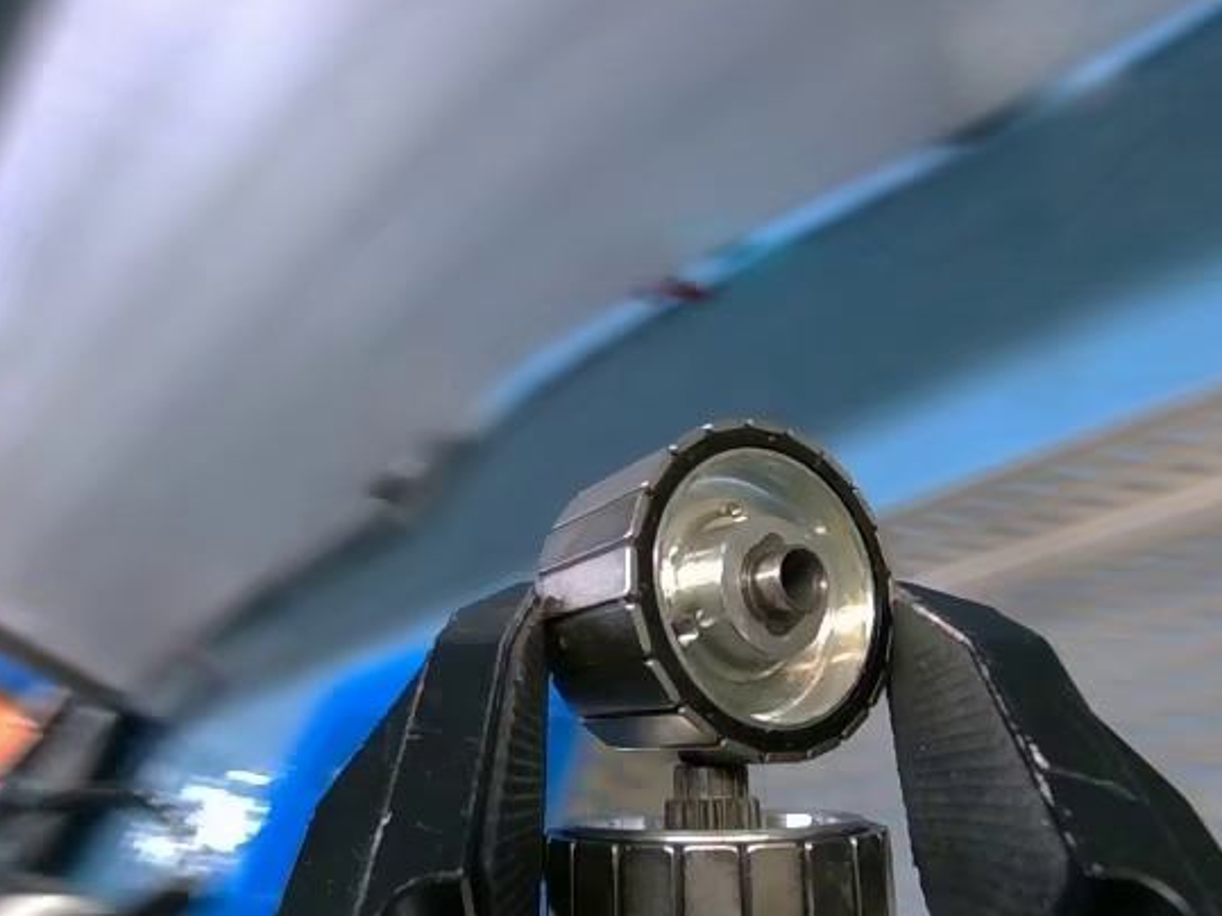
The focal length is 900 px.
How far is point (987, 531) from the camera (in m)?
0.307
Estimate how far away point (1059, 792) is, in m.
0.065
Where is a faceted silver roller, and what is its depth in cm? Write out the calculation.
Location: (717, 581)
Opposite edges: (548, 603), (887, 584)
Apparent span = sqrt((887 - 548)^2 + (603 - 584)^2) = 340 px
Real span ≈ 3.9 cm
Distance = focal length * real span / apparent span = 900 * 3.9 / 340 = 10.3 cm
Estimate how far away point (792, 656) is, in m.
0.099
